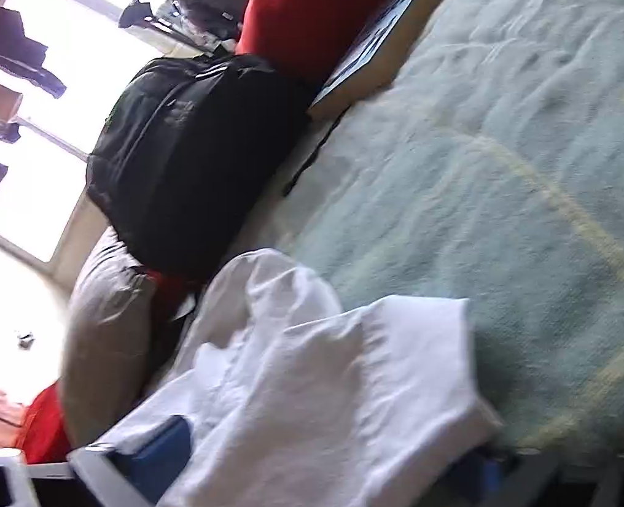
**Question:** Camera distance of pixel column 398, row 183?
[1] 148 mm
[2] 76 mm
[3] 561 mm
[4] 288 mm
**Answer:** 4

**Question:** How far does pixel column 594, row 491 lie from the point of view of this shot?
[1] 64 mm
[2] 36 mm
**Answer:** 1

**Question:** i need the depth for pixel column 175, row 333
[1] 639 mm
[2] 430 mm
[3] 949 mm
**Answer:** 1

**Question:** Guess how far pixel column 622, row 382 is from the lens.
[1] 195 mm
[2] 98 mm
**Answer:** 2

